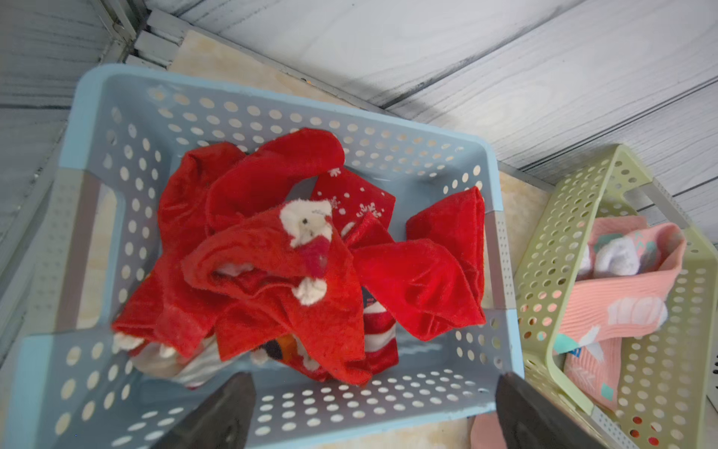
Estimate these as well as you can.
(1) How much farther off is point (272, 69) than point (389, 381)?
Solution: About 4.7 centimetres.
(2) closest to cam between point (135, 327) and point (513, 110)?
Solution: Point (135, 327).
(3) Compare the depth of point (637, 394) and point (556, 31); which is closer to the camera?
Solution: Point (556, 31).
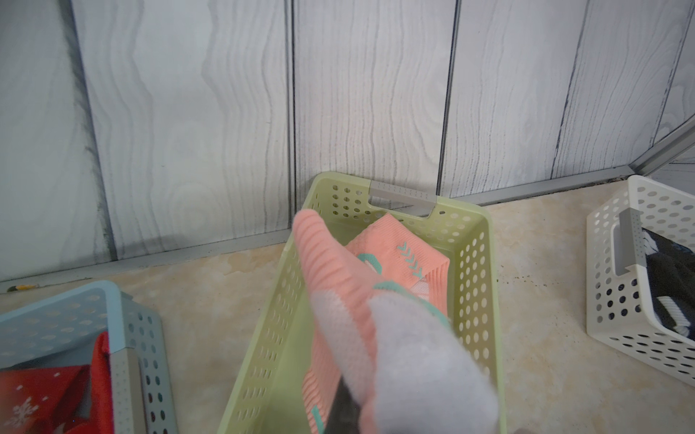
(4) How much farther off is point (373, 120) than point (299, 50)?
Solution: About 6.7 centimetres.
